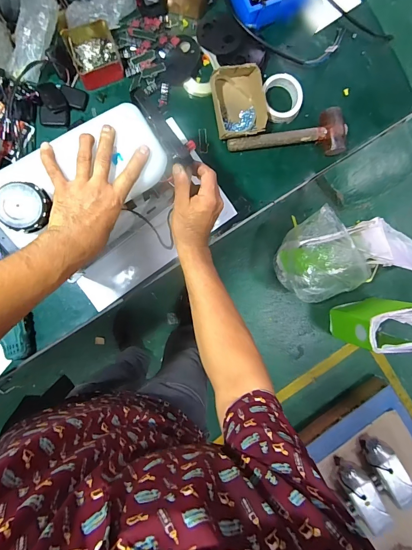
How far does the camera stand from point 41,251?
0.354 metres

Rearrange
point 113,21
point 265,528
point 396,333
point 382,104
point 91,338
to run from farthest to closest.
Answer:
point 396,333
point 91,338
point 382,104
point 113,21
point 265,528

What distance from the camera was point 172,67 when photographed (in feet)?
2.226

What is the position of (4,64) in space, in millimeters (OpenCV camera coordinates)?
(-425, -443, 634)

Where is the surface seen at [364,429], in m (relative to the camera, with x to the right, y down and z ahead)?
(0.757, 0.738, 1.458)

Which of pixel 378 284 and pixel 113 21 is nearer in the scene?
pixel 113 21

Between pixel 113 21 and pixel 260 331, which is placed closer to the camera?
pixel 113 21

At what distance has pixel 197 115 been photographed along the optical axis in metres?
0.720

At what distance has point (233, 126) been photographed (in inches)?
27.67

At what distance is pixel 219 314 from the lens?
0.459 m

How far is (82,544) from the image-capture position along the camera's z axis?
205mm

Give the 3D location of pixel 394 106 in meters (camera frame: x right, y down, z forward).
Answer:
(0.462, -0.411, 0.732)

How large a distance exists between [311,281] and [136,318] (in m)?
0.779

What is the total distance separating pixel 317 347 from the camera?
1546 mm

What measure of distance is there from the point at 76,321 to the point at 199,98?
0.597 m

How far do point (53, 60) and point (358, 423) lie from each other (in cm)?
177.0

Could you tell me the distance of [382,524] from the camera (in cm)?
135.5

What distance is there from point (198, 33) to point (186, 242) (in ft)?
1.721

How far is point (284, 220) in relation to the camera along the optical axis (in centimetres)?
148.1

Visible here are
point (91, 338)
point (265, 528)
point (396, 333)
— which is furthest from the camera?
point (396, 333)

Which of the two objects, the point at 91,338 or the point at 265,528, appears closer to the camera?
the point at 265,528

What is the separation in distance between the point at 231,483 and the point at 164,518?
0.266 feet

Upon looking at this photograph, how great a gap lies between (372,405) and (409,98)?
1.340 metres
